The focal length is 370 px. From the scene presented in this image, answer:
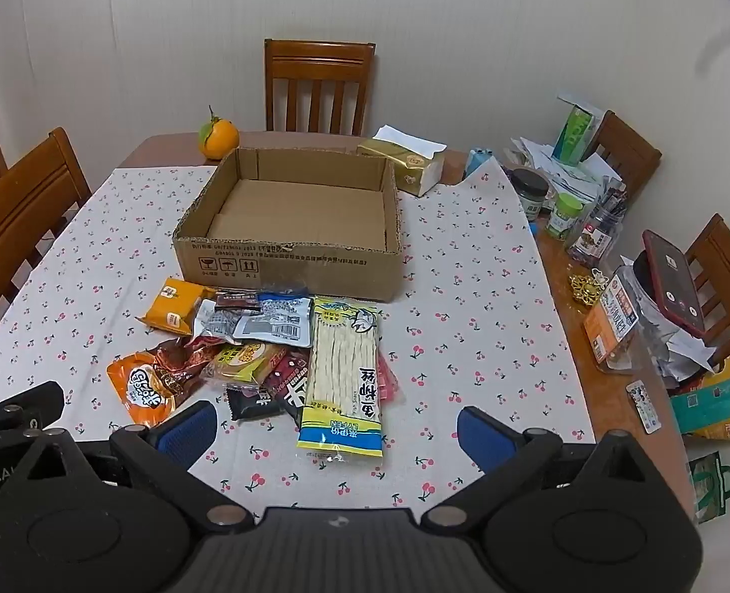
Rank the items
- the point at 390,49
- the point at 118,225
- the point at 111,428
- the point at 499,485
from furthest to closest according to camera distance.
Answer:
the point at 390,49 > the point at 118,225 > the point at 111,428 > the point at 499,485

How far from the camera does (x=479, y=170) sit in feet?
2.040

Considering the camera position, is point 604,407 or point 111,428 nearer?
point 111,428

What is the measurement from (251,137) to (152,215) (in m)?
0.320

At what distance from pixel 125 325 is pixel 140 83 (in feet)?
4.454

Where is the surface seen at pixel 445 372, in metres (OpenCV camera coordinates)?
(0.087, 0.082, 0.393)

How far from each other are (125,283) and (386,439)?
376 millimetres

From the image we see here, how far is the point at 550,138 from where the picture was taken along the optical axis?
1.359 meters

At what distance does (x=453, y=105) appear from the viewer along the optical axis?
1.301m

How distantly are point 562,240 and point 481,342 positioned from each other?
1.075 feet

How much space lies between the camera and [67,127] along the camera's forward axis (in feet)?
4.010

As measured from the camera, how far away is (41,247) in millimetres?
535

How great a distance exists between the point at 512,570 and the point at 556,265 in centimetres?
60.4

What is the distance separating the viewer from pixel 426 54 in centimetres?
115.6

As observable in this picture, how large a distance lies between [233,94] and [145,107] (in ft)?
1.334

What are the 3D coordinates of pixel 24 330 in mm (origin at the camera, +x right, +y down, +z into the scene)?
(-449, 36, 339)

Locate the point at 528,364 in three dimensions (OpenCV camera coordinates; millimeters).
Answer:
(197, 79, 414)

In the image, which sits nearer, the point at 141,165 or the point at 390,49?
the point at 141,165

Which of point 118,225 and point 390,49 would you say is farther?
point 390,49

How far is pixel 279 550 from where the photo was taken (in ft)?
0.148

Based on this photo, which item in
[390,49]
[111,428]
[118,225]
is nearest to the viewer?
[111,428]

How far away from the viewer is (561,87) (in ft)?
3.874

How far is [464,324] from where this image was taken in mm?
443
